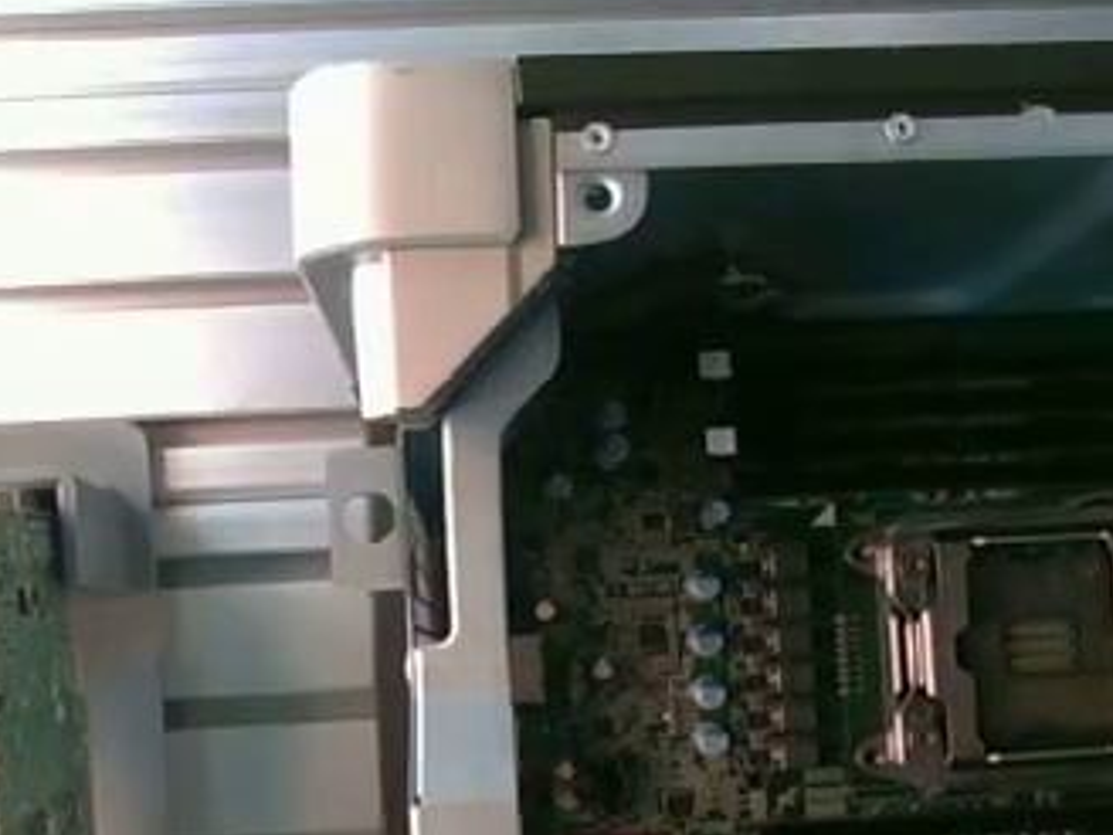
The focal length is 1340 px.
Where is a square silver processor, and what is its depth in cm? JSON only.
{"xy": [1040, 629], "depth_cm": 36.4}
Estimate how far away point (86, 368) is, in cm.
38.2
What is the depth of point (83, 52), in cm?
38.6
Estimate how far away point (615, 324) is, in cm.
34.9
